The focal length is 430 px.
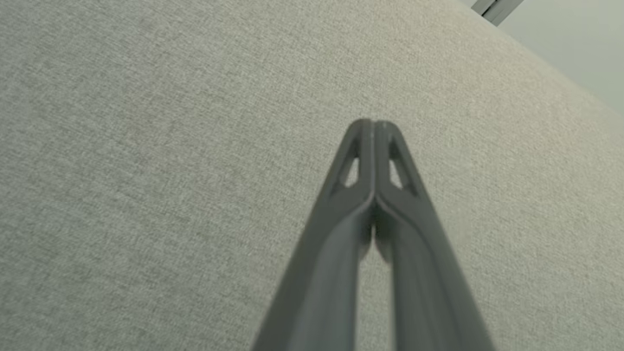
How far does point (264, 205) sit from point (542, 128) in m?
0.282

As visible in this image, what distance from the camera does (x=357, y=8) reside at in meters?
0.321

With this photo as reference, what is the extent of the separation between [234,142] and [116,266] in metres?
0.072

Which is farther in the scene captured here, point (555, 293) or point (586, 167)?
point (586, 167)

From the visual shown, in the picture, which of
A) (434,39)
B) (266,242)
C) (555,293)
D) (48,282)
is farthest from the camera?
(434,39)

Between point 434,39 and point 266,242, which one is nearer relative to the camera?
point 266,242

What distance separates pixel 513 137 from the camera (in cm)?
32.8

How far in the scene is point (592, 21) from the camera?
78.8cm

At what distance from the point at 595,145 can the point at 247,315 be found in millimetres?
387

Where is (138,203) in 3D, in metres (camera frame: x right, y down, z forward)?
(-0.071, 0.011, 0.184)

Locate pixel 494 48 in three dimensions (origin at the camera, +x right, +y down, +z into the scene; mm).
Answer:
(194, -133, 419)

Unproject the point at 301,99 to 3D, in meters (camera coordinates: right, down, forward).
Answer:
(-0.006, -0.044, 0.243)

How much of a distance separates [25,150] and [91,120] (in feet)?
0.086

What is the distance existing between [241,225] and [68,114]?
0.282ft

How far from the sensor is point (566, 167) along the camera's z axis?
1.127 ft

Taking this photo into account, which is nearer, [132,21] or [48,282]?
[48,282]

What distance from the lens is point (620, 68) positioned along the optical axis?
0.844 metres

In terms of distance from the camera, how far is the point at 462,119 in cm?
30.7

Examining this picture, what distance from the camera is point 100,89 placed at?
195 mm

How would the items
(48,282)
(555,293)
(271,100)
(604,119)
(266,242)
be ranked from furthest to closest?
(604,119)
(555,293)
(271,100)
(266,242)
(48,282)

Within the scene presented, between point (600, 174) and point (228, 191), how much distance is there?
34.8cm

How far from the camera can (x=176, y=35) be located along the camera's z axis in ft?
0.743

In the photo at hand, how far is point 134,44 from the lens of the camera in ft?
0.697
